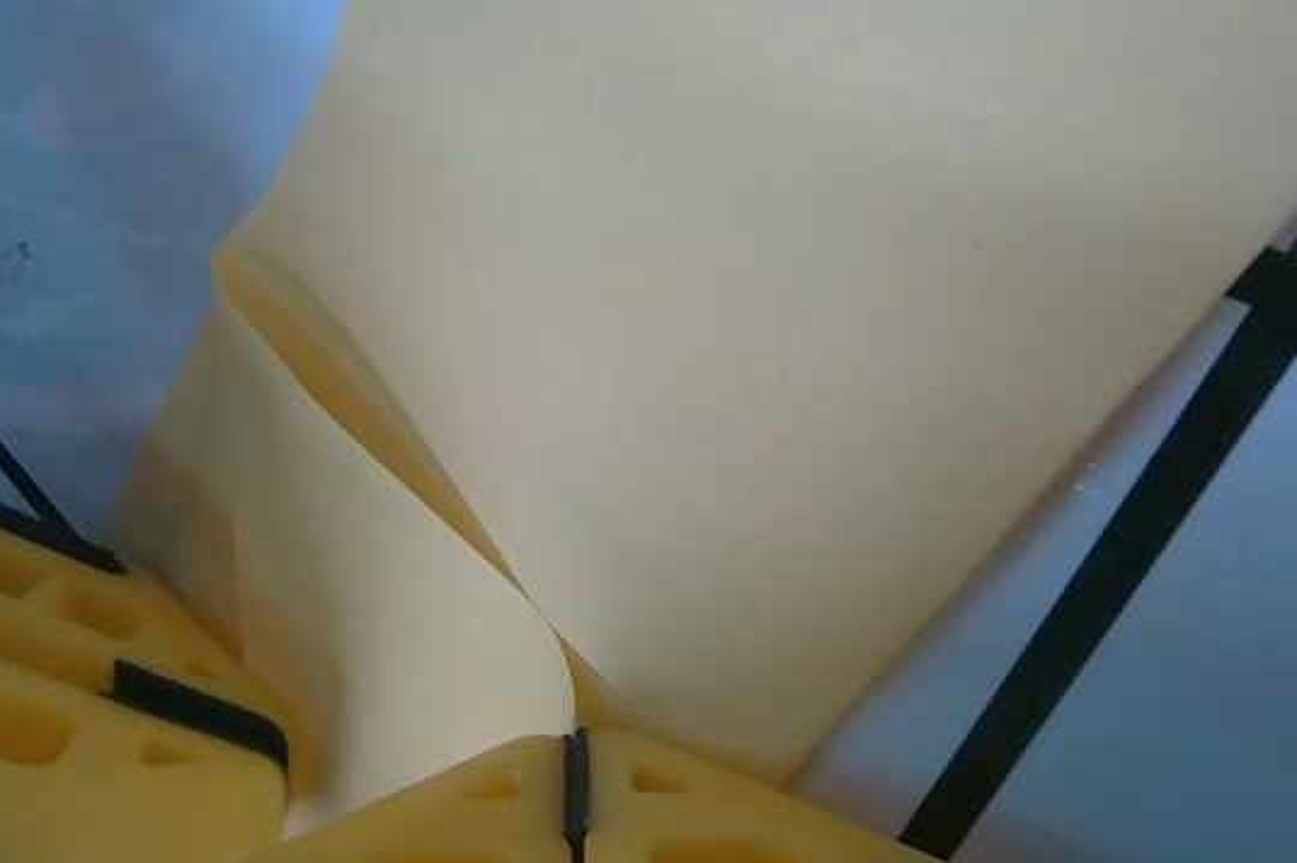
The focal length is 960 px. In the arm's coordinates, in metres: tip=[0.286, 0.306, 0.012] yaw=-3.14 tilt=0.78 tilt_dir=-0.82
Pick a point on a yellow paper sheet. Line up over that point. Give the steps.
Yellow paper sheet: at (757, 199)
Where the gripper would land: (599, 779)
Gap right in the image: about 0.020 m
Gap up in the image: about 0.054 m
Image right, in the arm's axes = (cos(yaw), sin(yaw)) = (cos(-3.14), sin(-3.14)) = (-1.000, -0.002)
Image up, in the arm's axes = (-sin(yaw), cos(yaw)) = (0.002, -1.000)
Move = gap right * image right + gap up * image up = 0.020 * (-1.000, -0.002) + 0.054 * (0.002, -1.000) = (-0.020, -0.054) m
New position = tip + move = (0.286, 0.306) + (-0.020, -0.054) = (0.266, 0.252) m
Length of the move = sqrt((-0.020)^2 + (-0.054)^2) = 0.058 m
Lined up before moving (within 0.02 m)? 0.058 >= 0.02, so no
